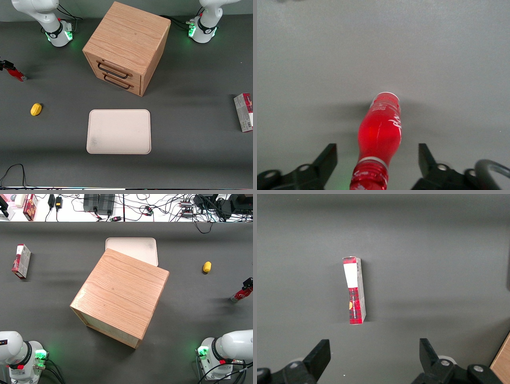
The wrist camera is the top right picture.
I need to move sideways to line up with the bottle at pixel (380, 132), and the move is 0.5 cm right.
